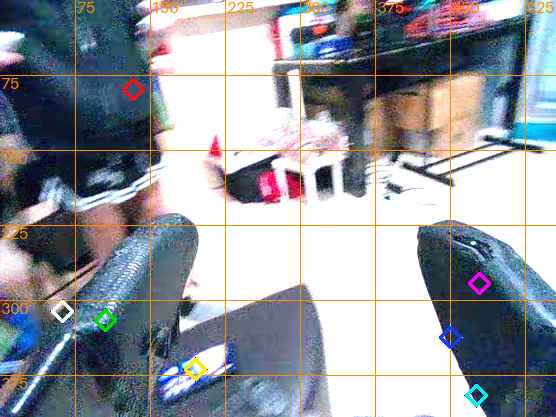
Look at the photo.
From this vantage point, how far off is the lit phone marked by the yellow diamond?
63.3cm

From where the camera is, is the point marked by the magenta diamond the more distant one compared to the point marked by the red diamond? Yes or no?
No

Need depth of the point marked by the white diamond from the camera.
6.4cm

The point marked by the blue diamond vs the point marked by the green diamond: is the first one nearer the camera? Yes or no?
No

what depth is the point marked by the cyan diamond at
8.1cm

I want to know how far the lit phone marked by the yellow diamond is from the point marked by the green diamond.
64.4cm

